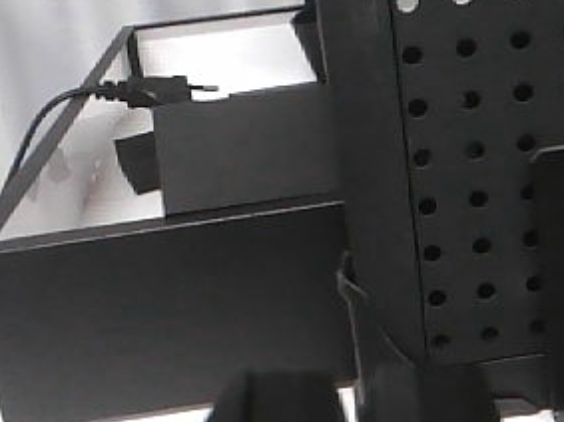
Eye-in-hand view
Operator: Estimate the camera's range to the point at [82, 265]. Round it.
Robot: ~34 cm
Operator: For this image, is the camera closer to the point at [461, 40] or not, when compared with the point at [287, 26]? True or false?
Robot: true
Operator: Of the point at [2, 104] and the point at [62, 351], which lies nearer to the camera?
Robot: the point at [62, 351]
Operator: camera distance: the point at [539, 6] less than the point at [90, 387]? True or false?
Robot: true
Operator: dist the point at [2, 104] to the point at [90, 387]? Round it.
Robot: ~73 cm
